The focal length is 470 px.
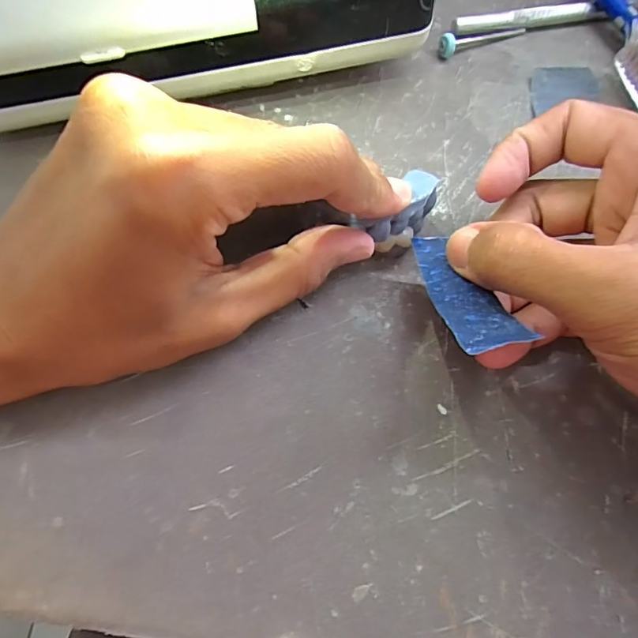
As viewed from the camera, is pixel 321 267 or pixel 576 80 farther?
pixel 576 80

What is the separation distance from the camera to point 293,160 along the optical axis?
0.379 feet

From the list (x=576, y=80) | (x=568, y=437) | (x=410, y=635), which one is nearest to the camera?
(x=410, y=635)

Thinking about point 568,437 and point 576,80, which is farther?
point 576,80

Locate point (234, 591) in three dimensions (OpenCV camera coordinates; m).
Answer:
(-0.026, 0.085, 0.147)

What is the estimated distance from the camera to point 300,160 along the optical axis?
0.382 ft

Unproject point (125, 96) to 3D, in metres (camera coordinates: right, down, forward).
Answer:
(-0.046, -0.053, 0.112)

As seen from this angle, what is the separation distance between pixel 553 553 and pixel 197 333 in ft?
0.441

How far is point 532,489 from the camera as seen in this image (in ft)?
0.521

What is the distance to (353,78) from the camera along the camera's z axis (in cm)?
21.9

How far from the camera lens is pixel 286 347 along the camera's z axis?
17.4 cm

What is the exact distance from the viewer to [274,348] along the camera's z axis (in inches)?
6.86

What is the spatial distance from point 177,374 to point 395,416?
8.0 centimetres

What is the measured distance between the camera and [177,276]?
0.125 m

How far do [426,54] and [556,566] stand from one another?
0.222m

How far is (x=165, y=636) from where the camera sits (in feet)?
0.468

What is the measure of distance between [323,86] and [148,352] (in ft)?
0.496

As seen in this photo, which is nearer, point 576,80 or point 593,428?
point 593,428

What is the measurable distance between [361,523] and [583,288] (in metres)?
0.099

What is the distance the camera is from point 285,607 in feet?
0.479

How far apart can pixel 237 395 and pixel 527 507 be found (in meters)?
0.106

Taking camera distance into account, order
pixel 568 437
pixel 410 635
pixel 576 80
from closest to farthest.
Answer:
1. pixel 410 635
2. pixel 568 437
3. pixel 576 80

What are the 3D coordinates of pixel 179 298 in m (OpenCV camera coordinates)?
(-0.039, -0.006, 0.132)
